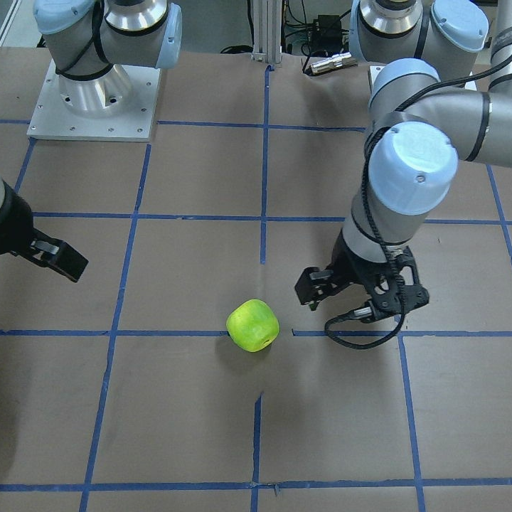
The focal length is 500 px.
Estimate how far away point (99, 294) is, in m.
0.874
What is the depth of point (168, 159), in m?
1.033
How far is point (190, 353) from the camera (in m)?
0.832
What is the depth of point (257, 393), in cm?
80.2
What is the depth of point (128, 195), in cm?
98.6
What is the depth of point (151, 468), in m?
0.740
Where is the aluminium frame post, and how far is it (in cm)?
(266, 20), 109.9 cm
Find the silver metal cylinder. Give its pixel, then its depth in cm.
(336, 60), 118.6 cm
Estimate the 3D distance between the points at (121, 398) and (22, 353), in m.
0.187
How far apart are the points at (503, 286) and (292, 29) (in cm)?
180.9
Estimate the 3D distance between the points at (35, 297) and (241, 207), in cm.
40.3
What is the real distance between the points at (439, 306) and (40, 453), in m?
0.691
